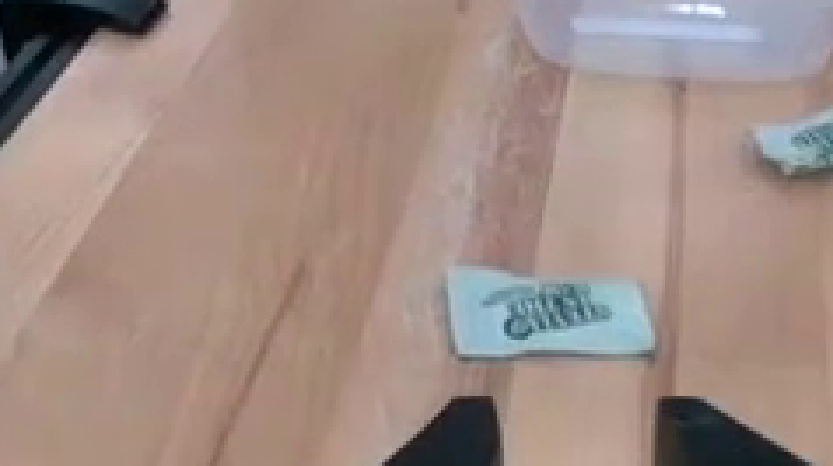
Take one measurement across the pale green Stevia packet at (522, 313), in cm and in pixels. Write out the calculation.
Actual size ≈ 6.1 cm
Endpoints: (449, 313), (645, 313)
Size in pixels = 645 - 449 = 196 px
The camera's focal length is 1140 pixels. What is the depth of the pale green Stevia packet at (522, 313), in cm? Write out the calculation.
Distance from the camera = focal length × actual size / size in pixels = 1140 × 6.1 / 196 = 35.5 cm
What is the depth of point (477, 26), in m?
0.47
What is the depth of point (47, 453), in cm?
29.1
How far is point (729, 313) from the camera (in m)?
0.35
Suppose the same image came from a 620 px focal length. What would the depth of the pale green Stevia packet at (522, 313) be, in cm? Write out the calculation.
Distance from the camera = focal length × actual size / size in pixels = 620 × 6.1 / 196 = 19.3 cm
